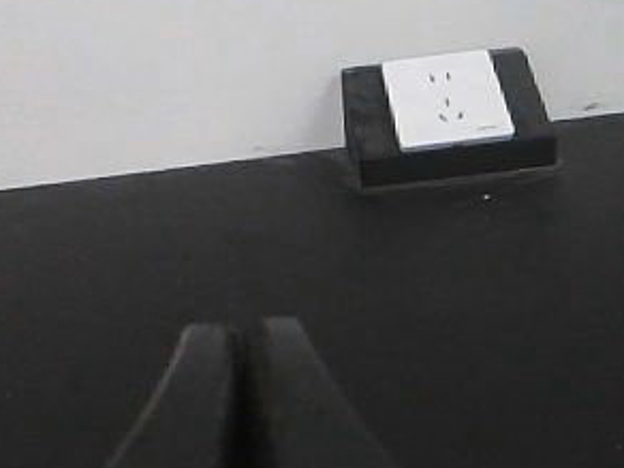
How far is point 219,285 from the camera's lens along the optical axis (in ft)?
2.22

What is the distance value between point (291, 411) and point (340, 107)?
2.535 feet

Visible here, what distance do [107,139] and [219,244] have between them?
17.9 cm

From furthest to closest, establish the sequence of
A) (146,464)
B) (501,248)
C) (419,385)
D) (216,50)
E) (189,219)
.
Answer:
1. (216,50)
2. (189,219)
3. (501,248)
4. (419,385)
5. (146,464)

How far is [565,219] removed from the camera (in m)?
0.72

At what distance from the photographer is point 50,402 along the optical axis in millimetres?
574

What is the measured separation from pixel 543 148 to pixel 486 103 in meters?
0.05

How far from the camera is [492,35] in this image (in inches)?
33.35

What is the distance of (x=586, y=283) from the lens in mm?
641

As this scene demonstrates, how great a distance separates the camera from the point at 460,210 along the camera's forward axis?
74.5 centimetres

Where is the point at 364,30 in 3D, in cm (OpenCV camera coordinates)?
(4.2, -16.2, 83.4)

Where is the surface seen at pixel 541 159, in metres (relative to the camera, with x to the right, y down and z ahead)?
(0.170, -0.056, 0.794)

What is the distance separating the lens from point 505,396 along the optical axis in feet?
1.79

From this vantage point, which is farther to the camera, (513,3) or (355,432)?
(513,3)

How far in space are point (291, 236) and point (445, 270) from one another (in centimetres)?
11.6

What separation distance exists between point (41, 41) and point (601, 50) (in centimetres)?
45.0

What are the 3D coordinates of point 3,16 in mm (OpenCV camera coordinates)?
(-240, -169, 795)

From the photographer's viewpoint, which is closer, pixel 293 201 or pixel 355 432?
pixel 355 432

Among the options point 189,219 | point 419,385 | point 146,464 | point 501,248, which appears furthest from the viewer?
point 189,219

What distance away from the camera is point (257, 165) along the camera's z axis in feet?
2.80

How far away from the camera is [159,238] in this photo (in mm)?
748

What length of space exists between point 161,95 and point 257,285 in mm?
236

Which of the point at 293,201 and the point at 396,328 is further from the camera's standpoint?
the point at 293,201
